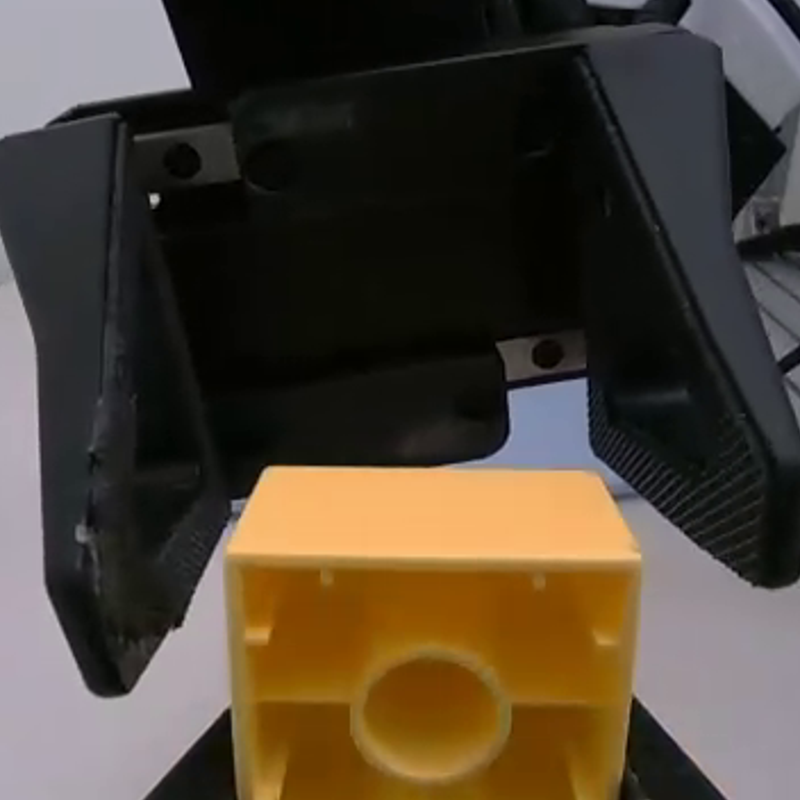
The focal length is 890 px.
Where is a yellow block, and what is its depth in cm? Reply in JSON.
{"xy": [432, 526], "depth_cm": 7.2}
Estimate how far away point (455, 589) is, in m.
0.07
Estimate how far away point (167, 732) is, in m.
0.40
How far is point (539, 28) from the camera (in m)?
0.21
